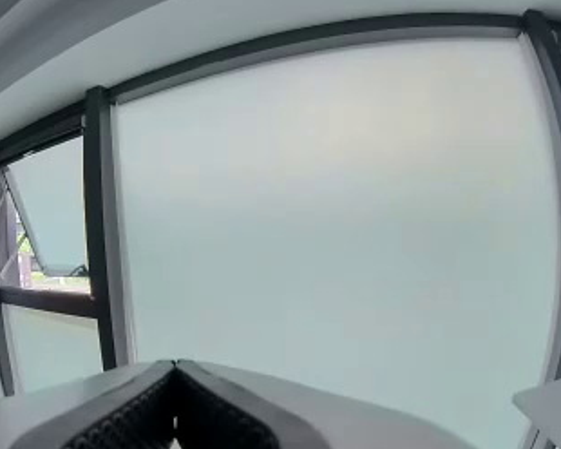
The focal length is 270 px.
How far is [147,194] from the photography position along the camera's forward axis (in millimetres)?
894

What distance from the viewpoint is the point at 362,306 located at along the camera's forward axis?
0.865 m

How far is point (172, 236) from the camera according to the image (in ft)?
2.928

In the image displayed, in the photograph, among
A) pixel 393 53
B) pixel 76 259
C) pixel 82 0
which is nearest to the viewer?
pixel 82 0

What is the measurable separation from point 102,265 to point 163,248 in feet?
0.777

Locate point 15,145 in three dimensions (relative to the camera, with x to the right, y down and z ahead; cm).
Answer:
(-123.6, -40.3, 87.3)

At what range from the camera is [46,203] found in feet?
3.393

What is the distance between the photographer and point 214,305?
892mm

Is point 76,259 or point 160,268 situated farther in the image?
point 76,259

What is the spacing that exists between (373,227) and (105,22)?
0.968 m

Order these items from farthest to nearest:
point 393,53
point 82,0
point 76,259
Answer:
point 76,259
point 393,53
point 82,0

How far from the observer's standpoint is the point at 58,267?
3.650 feet

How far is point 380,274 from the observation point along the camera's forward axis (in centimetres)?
86.0

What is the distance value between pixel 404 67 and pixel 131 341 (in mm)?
1346

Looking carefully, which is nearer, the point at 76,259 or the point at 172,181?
the point at 172,181

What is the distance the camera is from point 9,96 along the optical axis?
0.629m

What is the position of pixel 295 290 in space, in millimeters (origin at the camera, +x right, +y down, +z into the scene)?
(52, 204, 875)

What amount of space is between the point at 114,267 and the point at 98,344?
0.383m

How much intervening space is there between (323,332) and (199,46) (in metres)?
0.979

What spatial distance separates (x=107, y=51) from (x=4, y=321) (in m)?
1.493

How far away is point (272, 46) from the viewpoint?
2.607 ft

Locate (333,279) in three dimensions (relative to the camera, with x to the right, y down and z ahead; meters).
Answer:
(0.164, 0.165, 0.866)
